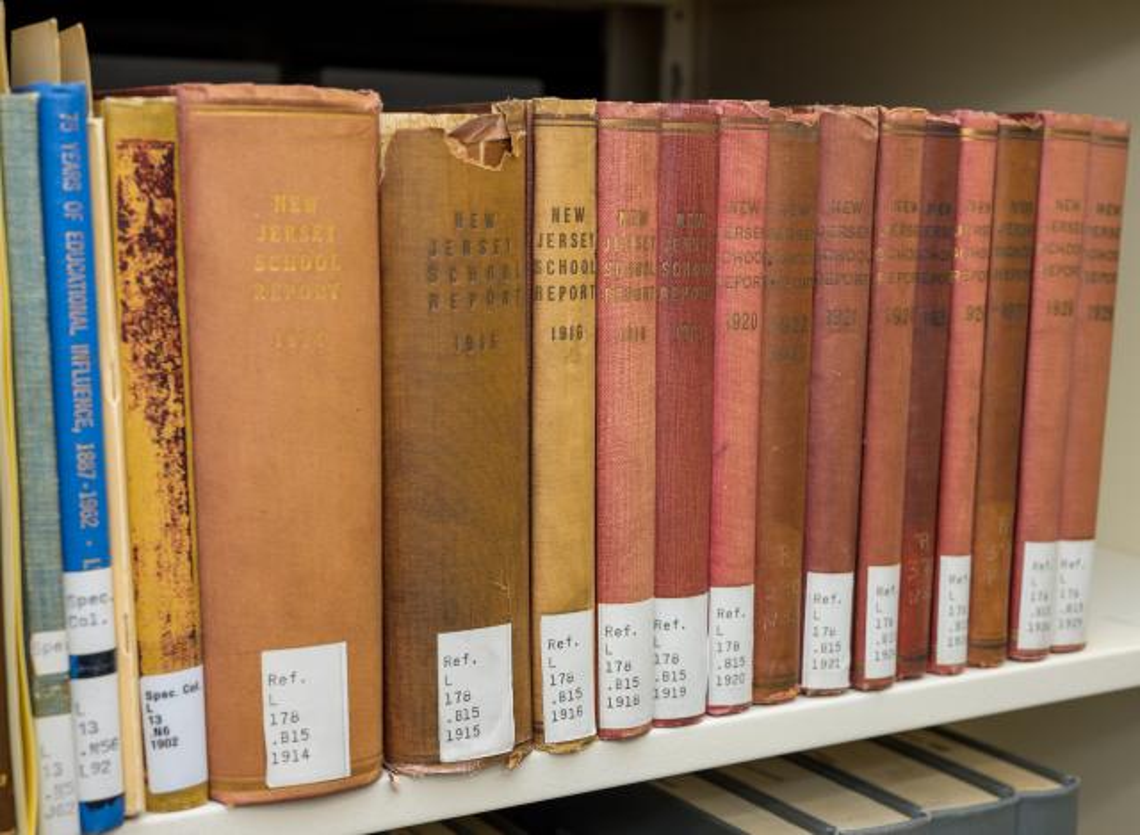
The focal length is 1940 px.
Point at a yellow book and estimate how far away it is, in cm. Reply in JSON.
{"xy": [157, 445], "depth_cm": 63.3}
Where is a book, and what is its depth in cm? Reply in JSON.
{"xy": [113, 440], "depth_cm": 62.5}
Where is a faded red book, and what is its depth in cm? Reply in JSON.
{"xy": [624, 412], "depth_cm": 69.8}
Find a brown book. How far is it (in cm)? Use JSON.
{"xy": [285, 431], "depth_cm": 63.8}
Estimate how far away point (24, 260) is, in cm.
60.4
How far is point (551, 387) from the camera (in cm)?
68.6
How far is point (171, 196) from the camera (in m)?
0.624
